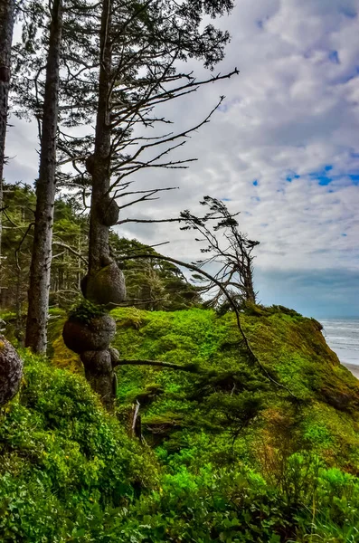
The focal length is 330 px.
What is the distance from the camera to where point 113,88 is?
16.1ft

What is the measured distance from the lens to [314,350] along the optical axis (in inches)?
384

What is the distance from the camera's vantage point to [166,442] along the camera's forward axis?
645cm

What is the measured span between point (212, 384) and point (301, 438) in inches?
106

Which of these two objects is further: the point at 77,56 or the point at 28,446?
the point at 77,56

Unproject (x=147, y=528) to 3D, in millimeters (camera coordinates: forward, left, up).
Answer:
(2252, 216, -1748)

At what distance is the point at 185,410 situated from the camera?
7402 mm

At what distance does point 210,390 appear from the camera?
491 centimetres

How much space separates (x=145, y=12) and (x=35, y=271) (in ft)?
14.7

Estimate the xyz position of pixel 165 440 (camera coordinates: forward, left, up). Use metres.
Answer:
(6.66, 0.27, -3.40)

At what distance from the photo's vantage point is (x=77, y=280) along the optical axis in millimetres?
20656

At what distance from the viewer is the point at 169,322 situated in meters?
11.6

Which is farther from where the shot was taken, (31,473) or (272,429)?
(272,429)

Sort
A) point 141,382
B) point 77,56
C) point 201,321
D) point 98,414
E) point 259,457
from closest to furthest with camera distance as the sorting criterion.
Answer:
point 98,414 → point 259,457 → point 77,56 → point 141,382 → point 201,321

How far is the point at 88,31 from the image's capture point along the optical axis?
5922mm

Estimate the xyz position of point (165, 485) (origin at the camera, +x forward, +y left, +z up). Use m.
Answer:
(3.43, 0.15, -2.22)

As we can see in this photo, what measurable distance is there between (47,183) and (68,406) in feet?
13.6

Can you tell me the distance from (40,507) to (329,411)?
21.4ft

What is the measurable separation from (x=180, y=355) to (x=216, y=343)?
3.79 ft

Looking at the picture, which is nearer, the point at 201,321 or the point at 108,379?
the point at 108,379

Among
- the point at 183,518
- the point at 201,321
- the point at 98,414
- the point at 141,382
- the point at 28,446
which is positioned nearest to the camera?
the point at 183,518

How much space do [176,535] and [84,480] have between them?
1.47 metres

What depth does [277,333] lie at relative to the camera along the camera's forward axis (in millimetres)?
9562
